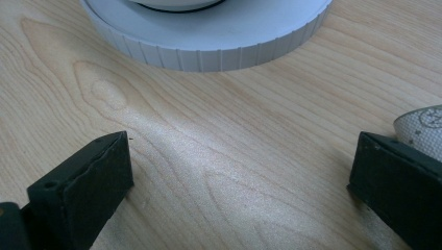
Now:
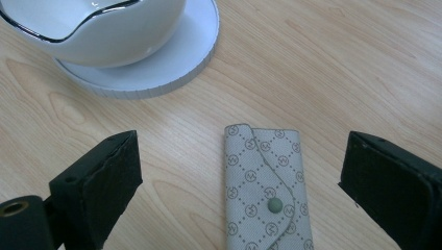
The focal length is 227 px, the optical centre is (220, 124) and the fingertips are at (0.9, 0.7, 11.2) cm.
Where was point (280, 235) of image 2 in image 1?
out of view
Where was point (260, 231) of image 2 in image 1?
out of view
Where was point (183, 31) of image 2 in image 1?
out of view
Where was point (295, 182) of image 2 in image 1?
out of view
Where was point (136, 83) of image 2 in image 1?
[213, 42]
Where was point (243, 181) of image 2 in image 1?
out of view
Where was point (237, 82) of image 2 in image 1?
[379, 48]
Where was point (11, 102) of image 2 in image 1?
[16, 75]
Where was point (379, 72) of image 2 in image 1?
out of view
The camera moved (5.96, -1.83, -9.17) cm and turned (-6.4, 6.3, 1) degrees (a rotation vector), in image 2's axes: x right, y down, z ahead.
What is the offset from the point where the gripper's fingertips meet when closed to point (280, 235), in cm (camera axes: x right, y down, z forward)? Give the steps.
Match in image 1: out of view, so can't triangulate
Depth ~ 15.6 cm
Right of the camera = (x - centre x) * depth / focal length = (280 - 220) * 15.6 / 227 = 4.1 cm
Down from the camera = (y - centre y) * depth / focal length = (235 - 124) * 15.6 / 227 = 7.6 cm
Offset = (right, down, depth) - fingertips = (4.1, 7.6, 15.6) - (0.9, 0.7, 11.2) = (3.2, 6.9, 4.4) cm
Would the fingertips close on that exact spot? no
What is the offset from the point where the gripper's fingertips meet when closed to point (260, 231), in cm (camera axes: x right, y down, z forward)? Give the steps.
Match in image 1: out of view, so can't triangulate
Depth ~ 15.4 cm
Right of the camera = (x - centre x) * depth / focal length = (260 - 220) * 15.4 / 227 = 2.7 cm
Down from the camera = (y - centre y) * depth / focal length = (231 - 124) * 15.4 / 227 = 7.3 cm
Offset = (right, down, depth) - fingertips = (2.7, 7.3, 15.4) - (0.9, 0.7, 11.2) = (1.8, 6.6, 4.2) cm
Would the fingertips close on that exact spot? no
